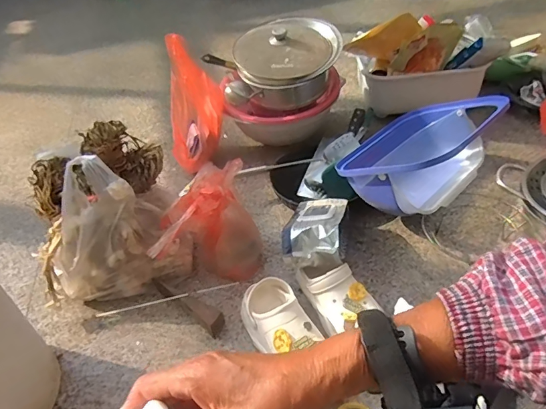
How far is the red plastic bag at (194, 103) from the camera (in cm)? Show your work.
Endpoints: (179, 34), (190, 174)
Real size ≈ 39.1 cm
Apparent size = √((190 - 179)² + (174 - 34)²) = 140 px
Focal length ≈ 430 px
Depth = focal length × real size / apparent size = 430 × 39.1 / 140 = 120.1 cm
